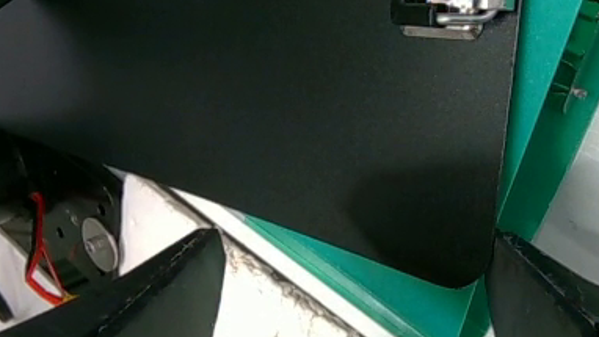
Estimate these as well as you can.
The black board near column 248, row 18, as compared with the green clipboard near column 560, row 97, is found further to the left in the image.
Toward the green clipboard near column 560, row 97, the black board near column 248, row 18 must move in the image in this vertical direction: down.
